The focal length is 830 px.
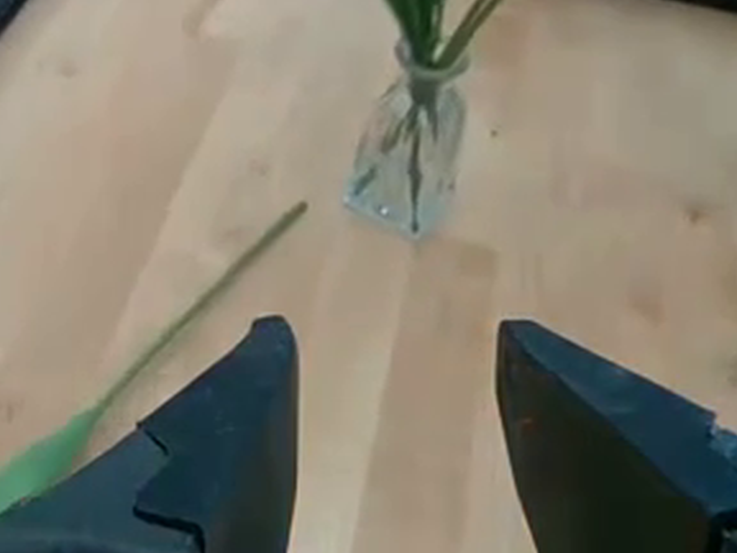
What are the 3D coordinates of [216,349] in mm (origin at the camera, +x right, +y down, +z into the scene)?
(-79, 37, 429)

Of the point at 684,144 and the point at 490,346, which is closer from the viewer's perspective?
the point at 490,346

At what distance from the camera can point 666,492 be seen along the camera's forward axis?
68 mm

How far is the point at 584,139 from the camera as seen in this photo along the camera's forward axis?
555 millimetres

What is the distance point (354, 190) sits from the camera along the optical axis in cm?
48.8

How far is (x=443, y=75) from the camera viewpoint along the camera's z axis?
0.412 m

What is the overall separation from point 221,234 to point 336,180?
0.081 metres

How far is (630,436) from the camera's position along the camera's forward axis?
7.5 centimetres

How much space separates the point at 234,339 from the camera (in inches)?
17.12

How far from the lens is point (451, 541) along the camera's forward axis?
39.0 cm

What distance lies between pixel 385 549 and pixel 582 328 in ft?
0.550

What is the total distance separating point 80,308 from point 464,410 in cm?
20.7

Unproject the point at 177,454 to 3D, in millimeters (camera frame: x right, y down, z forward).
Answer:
(-16, 15, 70)

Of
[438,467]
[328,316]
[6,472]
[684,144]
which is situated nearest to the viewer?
[6,472]

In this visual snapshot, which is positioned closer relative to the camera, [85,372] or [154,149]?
[85,372]

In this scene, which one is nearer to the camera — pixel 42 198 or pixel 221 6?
pixel 42 198

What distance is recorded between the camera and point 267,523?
0.266ft

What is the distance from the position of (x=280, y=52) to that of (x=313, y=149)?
0.094m

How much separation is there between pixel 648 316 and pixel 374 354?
0.160 metres

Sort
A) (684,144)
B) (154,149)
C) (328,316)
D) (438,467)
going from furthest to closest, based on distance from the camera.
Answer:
(684,144)
(154,149)
(328,316)
(438,467)

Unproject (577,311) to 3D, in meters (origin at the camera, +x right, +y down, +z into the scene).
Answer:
(0.116, 0.019, 0.474)

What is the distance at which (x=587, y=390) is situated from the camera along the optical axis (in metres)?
0.085

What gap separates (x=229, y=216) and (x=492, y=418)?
186mm
